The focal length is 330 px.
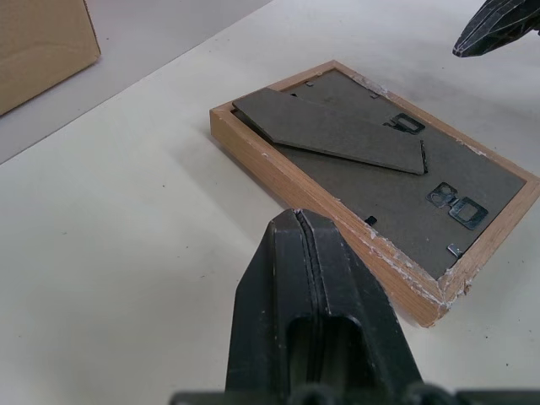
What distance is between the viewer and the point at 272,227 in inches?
3.11

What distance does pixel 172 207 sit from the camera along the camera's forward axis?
0.180 metres

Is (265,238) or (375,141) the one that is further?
(375,141)

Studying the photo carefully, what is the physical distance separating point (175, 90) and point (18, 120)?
4.08 inches

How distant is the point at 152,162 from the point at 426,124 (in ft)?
0.568

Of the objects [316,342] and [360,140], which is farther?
[360,140]

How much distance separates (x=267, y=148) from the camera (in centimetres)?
18.5

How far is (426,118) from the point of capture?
0.711 ft

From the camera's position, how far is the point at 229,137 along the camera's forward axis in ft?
0.658

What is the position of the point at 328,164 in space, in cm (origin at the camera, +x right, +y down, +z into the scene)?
(3.2, -2.0, 18.1)

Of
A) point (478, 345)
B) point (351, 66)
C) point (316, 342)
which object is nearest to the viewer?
point (316, 342)

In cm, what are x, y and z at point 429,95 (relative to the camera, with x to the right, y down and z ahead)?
(12.4, -8.3, 25.8)

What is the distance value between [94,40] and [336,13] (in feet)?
0.794

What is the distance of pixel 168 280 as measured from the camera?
15.2 centimetres

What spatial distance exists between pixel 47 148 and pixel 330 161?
17.3cm

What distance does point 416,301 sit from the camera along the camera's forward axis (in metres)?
0.141

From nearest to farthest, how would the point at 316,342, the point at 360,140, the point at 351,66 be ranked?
the point at 316,342
the point at 360,140
the point at 351,66

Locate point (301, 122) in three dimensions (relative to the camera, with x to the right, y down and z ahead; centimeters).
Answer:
(1.9, -4.7, 19.7)

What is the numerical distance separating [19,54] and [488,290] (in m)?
0.284

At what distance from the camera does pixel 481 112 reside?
0.806ft

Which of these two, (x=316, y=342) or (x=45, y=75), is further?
(x=45, y=75)

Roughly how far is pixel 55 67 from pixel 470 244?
26.1 centimetres

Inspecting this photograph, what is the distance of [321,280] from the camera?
0.064 m
